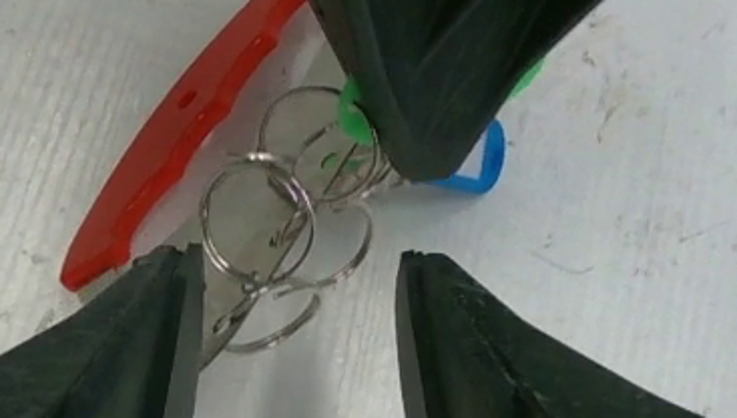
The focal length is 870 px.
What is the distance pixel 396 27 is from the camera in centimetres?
13.5

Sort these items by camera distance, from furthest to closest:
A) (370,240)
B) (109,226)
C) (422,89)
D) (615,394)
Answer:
(370,240), (109,226), (422,89), (615,394)

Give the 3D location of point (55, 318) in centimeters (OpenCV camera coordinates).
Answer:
(-8.5, 2.9, 23.2)

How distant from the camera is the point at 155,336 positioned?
0.399ft

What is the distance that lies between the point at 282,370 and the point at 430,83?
0.116 meters

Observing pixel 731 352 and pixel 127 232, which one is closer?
pixel 127 232

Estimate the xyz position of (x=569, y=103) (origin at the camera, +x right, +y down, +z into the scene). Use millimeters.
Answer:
(60, -32, 267)

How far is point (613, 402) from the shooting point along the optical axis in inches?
3.29

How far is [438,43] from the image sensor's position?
14.0cm

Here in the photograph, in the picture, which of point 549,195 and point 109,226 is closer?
point 109,226

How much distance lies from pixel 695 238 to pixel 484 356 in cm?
18.5

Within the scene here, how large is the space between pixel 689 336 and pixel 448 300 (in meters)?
0.161

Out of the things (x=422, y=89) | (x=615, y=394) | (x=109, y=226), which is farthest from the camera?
(x=109, y=226)

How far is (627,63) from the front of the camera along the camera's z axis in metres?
0.272

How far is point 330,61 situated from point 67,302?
10.1 centimetres

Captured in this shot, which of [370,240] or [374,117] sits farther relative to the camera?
[370,240]

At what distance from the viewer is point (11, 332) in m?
0.229

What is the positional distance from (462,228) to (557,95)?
5.2cm

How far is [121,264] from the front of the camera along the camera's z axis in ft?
0.756

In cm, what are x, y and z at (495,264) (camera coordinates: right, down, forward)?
(3.6, 1.5, 25.3)

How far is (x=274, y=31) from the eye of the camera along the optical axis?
245 millimetres

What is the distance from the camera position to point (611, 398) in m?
0.086

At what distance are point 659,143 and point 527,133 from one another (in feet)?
0.135
